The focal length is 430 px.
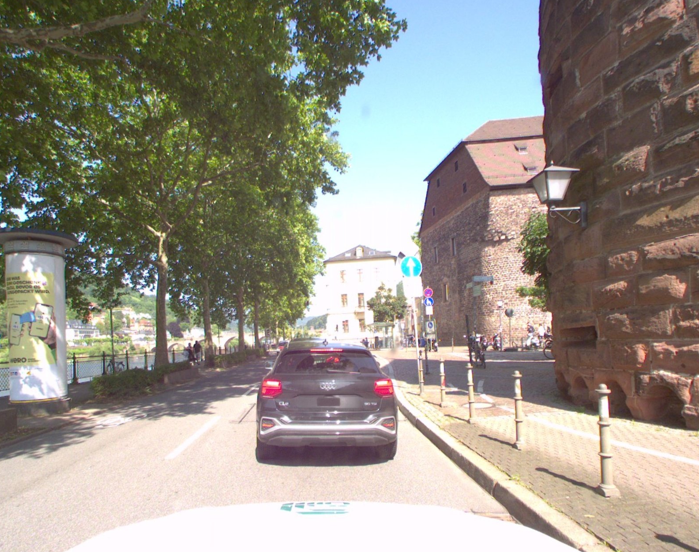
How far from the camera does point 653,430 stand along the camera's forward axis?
5.42m

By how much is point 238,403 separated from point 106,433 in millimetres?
3180

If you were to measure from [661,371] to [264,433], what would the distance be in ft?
16.8

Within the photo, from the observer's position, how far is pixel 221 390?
13.0 meters

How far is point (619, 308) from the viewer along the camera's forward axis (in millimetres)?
6422

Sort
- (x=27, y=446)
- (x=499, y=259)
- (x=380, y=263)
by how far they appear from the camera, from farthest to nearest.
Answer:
(x=380, y=263) > (x=499, y=259) > (x=27, y=446)

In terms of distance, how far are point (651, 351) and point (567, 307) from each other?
175cm

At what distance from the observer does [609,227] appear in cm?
666

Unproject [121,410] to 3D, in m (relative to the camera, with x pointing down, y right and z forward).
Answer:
(3.35, -5.84, 10.04)

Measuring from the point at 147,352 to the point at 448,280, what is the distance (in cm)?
3428

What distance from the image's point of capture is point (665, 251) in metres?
5.88

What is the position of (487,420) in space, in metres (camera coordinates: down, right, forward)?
(2.21, 2.09, 6.54)

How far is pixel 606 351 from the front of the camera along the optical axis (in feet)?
21.6

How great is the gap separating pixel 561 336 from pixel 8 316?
1179 cm

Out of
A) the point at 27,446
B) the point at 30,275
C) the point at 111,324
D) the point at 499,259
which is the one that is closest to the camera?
the point at 27,446

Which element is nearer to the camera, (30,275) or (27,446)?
(27,446)

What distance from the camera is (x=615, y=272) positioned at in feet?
21.3

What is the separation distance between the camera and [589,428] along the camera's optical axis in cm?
569

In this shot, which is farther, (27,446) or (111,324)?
(111,324)

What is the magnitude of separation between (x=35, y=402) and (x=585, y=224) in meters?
11.6

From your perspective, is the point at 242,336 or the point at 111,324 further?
the point at 242,336

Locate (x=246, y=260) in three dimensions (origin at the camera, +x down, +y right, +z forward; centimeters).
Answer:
(-135, -1004, 4059)

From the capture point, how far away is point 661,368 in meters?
5.84
